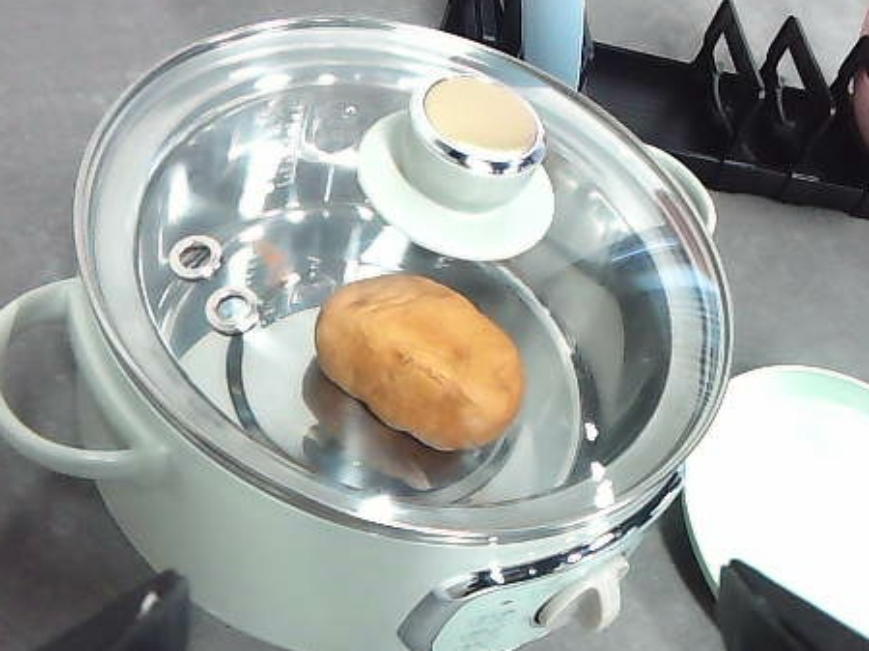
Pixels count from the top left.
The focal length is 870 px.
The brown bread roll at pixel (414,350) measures six centimetres across.
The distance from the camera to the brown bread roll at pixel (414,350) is thirty-five centimetres.
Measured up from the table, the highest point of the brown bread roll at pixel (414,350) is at ten centimetres.
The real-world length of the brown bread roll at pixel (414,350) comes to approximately nine centimetres.
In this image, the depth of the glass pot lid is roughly thirty-seven centimetres.
